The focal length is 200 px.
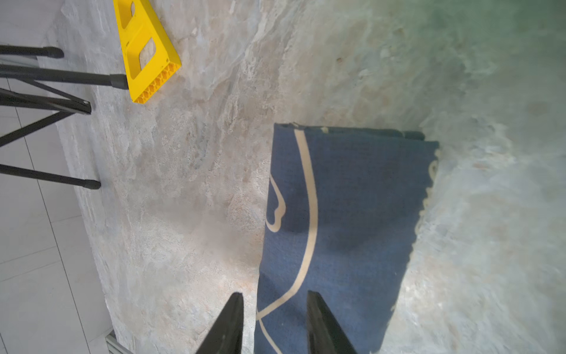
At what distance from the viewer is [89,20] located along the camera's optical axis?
0.343 m

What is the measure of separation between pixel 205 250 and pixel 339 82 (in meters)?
0.264

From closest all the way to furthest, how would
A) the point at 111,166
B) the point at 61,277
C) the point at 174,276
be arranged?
the point at 174,276 < the point at 111,166 < the point at 61,277

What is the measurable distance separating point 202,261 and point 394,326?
249 millimetres

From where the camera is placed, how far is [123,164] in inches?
14.73

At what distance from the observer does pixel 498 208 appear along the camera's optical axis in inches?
4.95

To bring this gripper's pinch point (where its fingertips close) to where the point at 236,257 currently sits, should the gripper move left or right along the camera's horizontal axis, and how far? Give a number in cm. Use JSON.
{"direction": "left", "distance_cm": 5.2}

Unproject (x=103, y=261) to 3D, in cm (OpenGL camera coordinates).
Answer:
(-46.2, -19.5, -53.1)

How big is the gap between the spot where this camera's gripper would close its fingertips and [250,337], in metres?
0.237

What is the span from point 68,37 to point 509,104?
65.7 centimetres

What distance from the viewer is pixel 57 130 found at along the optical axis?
0.558 meters

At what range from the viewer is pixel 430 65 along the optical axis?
0.129m

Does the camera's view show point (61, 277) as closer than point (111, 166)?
No

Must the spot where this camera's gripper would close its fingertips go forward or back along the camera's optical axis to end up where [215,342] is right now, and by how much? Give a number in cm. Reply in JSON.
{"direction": "back", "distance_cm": 3.3}

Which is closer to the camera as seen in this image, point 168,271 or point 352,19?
point 352,19

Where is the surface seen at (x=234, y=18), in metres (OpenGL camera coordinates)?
(-0.042, 0.153, -0.197)

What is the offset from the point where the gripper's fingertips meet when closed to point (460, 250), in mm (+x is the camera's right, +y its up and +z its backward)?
(130, 7, -44)

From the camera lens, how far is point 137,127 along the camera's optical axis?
0.325 meters

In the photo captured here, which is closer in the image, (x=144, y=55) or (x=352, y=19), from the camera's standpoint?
(x=352, y=19)

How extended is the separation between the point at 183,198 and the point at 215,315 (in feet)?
0.579

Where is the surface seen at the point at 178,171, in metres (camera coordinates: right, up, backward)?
(-0.144, 0.016, -0.291)

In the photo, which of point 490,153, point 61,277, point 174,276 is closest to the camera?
point 490,153

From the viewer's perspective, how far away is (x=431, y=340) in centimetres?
16.0

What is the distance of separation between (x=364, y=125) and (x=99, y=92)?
46.9cm

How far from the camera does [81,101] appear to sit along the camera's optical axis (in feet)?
1.207

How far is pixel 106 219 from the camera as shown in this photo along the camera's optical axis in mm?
468

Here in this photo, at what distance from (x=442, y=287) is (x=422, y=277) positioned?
1.3 centimetres
